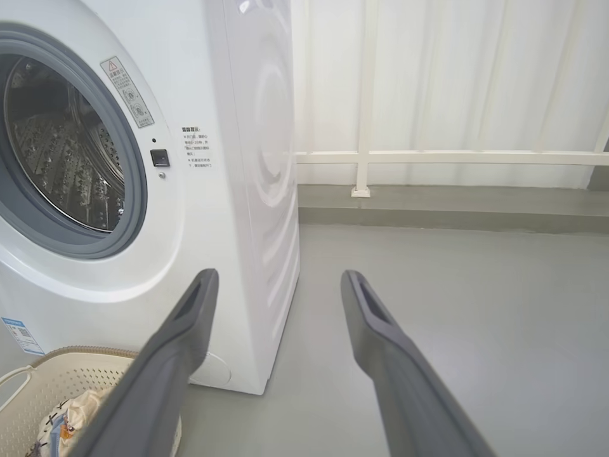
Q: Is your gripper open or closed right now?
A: My gripper is open, with its two fingers apart.
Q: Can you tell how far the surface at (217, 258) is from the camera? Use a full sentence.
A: The estimated depth of the surface at (217, 258) from the camera is 42.2cm.
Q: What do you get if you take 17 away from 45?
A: Taking 17 away from 45 leaves 28.
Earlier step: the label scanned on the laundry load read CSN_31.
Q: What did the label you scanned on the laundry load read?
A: CSN_31
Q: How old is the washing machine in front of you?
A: I can't tell the washing machine's age from this photo.
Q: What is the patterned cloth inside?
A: The patterned cloth is inside a cream-coloured basket.
